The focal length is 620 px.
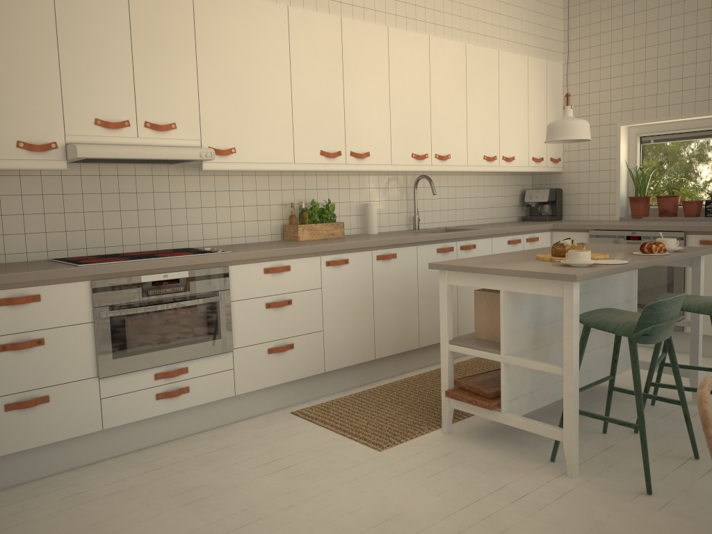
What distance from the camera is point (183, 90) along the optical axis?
3228mm

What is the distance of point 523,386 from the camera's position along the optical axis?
9.55 feet

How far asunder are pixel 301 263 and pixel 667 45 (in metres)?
3.49

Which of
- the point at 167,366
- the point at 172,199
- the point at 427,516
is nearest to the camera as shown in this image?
the point at 427,516

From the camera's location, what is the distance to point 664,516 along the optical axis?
2.25 m

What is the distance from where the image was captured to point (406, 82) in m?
4.26

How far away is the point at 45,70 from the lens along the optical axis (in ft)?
9.18

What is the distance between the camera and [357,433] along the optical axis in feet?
10.2

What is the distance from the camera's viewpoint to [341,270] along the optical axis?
369 cm

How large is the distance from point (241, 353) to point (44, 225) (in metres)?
1.19

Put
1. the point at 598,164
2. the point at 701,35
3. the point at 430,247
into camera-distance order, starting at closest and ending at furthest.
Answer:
the point at 430,247, the point at 701,35, the point at 598,164

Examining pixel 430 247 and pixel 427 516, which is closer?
pixel 427 516

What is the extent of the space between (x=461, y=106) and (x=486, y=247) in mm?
1081

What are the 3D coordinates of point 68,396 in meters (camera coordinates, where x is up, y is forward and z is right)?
(-0.59, 2.73, -1.27)

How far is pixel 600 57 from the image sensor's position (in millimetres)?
5242

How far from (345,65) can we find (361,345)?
1766 mm

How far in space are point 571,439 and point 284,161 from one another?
2.17 meters

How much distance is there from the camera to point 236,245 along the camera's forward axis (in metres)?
3.76

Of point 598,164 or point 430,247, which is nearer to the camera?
point 430,247

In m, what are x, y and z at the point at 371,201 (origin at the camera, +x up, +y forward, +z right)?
(0.45, 4.57, 0.12)

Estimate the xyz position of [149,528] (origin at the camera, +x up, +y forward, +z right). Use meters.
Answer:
(-0.98, 2.29, -0.77)

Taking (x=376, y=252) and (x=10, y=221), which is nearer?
(x=10, y=221)

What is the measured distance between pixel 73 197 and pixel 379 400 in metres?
2.02
